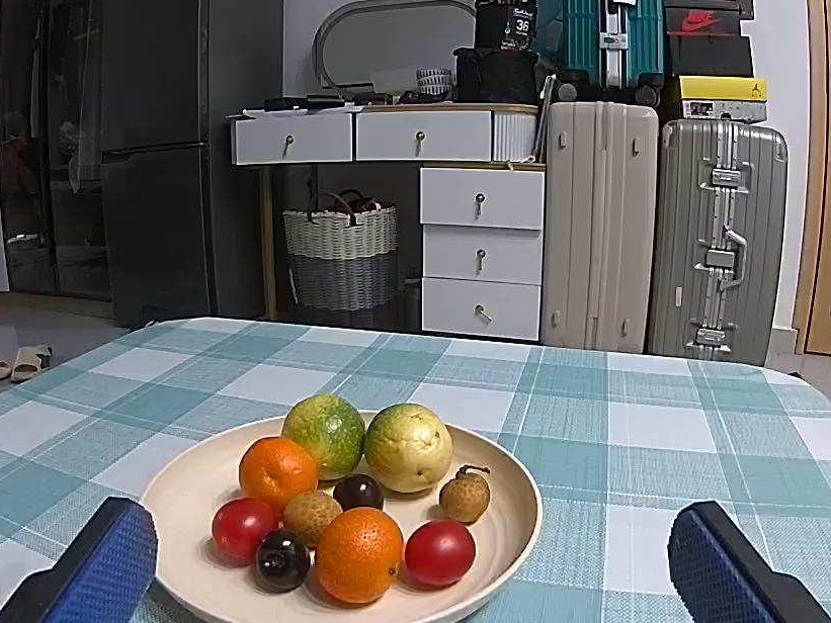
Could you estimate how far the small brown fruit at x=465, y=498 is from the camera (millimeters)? 280 mm.
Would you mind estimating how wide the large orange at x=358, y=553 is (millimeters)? 32 mm.
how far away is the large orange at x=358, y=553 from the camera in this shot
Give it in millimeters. 226 mm.
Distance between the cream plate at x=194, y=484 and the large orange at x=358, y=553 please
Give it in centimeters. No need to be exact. 11 cm.
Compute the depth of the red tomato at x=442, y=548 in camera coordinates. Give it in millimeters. 237 mm.
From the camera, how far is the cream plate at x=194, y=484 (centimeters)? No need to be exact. 30 cm.
